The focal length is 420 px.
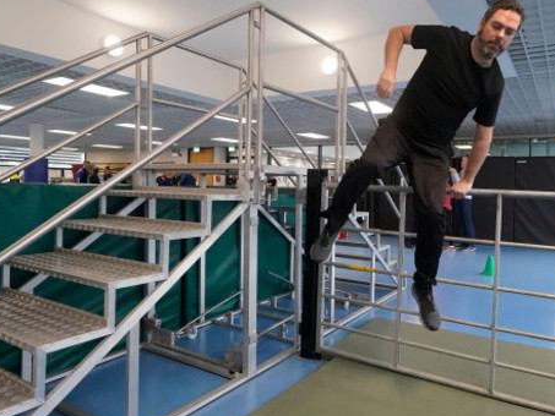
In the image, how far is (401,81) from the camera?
20.2ft

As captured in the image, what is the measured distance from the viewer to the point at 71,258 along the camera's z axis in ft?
8.86

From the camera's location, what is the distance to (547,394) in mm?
2498

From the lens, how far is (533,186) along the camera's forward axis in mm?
8220

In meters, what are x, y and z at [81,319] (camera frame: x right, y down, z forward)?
(-0.94, 0.54, 2.19)

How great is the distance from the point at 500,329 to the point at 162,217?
267 cm

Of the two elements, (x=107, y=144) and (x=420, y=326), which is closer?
(x=420, y=326)

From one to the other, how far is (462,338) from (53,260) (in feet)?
10.1

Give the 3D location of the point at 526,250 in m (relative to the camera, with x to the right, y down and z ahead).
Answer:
(5.13, 0.87, 8.15)

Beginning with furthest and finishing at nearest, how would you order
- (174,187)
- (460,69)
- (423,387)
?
(174,187) > (423,387) > (460,69)

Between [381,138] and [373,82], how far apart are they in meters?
4.23

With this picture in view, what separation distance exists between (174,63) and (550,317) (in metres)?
6.44

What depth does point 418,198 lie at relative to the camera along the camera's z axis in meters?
2.28

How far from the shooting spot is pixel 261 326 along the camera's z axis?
4025 mm

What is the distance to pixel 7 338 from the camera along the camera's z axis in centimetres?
200

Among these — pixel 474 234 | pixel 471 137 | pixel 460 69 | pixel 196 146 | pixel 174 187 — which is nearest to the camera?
pixel 460 69

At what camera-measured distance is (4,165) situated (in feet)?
87.0

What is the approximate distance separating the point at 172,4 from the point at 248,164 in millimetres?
3647

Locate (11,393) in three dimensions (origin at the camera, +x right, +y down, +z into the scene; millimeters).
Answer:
(-1100, 772, 1938)

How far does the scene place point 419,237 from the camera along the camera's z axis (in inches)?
93.0

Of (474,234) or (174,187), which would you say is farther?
(474,234)

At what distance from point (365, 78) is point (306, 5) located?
1.51 meters

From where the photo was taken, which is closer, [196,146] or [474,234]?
[474,234]
